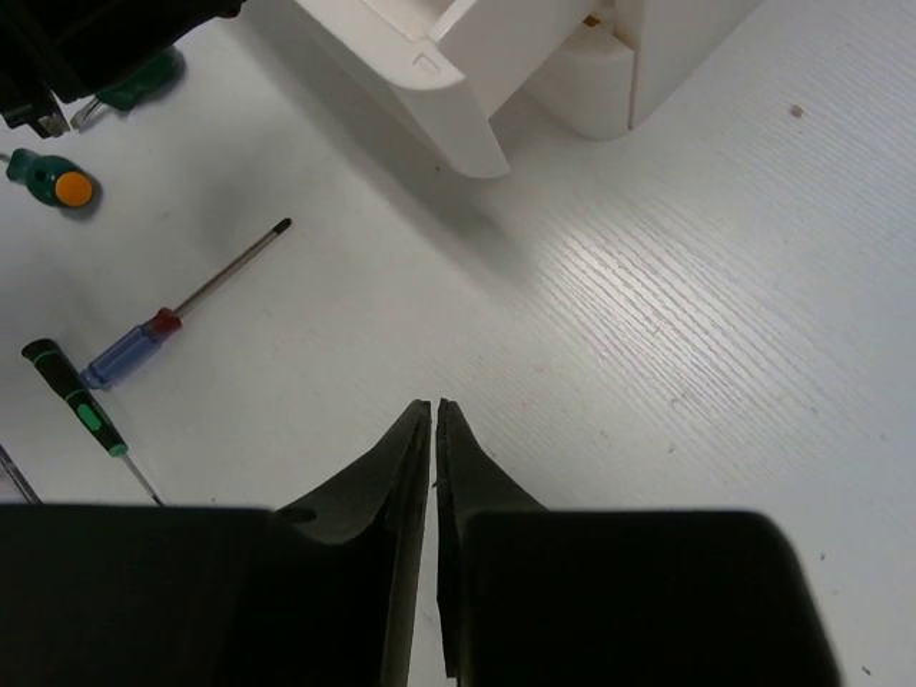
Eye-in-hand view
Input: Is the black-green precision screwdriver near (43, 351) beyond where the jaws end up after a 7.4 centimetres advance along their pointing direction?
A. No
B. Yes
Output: B
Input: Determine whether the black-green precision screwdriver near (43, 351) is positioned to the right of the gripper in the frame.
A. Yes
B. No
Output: B
